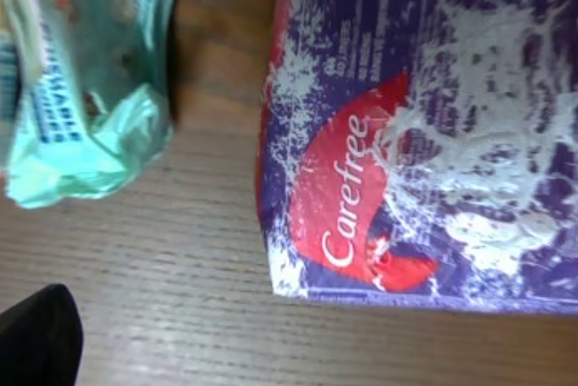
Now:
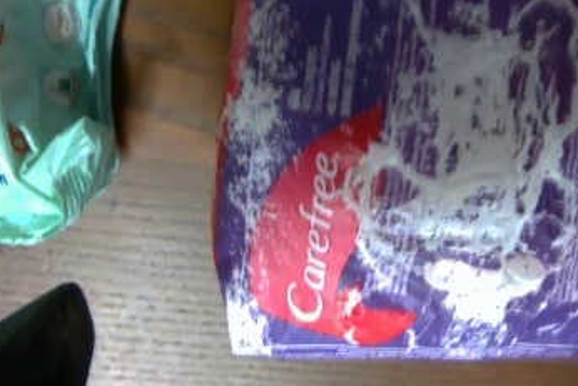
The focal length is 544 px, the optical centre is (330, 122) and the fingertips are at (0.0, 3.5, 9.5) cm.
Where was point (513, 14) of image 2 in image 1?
out of view
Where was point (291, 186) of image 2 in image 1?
[326, 144]
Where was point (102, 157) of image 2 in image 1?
[159, 123]
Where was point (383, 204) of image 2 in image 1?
[408, 161]
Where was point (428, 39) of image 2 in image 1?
[449, 13]
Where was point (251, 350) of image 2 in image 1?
[289, 291]
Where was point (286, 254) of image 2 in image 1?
[321, 206]
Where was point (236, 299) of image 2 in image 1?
[277, 245]
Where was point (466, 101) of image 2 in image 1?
[483, 68]
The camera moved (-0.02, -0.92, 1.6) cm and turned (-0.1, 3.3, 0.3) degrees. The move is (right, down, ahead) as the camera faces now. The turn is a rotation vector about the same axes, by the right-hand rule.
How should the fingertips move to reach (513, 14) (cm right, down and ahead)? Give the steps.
Match in image 1: out of view, so can't triangulate
Depth ≈ 12.6 cm
Right of the camera = (x - centre x) × depth / focal length = (513 - 330) × 12.6 / 544 = 4.2 cm
Down from the camera = (y - centre y) × depth / focal length = (14 - 122) × 12.6 / 544 = -2.5 cm
From the fingertips = (right, down, depth) - fingertips = (4.2, -2.5, 12.6) - (0.0, 3.5, 9.5) = (4.2, -6.0, 3.1) cm
Would the fingertips close on that exact spot? no
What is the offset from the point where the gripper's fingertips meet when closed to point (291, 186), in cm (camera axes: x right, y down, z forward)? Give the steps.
Match in image 1: (326, 144)
Lens distortion: small
Corrected for the turn = (326, 144) rotated by (0.1, -3.3, -0.3) degrees = (295, 143)
Parallax in y = 143 - 186 = -43 px
Pixels from centre = 143 - 122 = 21 px
Depth = (focal length × move down - pixels from centre × move ahead) / parallax = (544 × (-0.92) - 21 × 1.6) / (-43) = (-500.48 - 33.6) / (-43) = -534.08 / (-43) = 12.4 cm
Right of the camera = (x - centre x) × depth / focal length = (291 - 330) × 12.4 / 544 = -0.9 cm
Down from the camera = (y - centre y) × depth / focal length = (186 - 122) × 12.4 / 544 = 1.5 cm
From the fingertips = (right, down, depth) - fingertips = (-0.9, 1.5, 12.4) - (0.0, 3.5, 9.5) = (-0.9, -2.0, 2.9) cm
Would the fingertips close on that exact spot? no
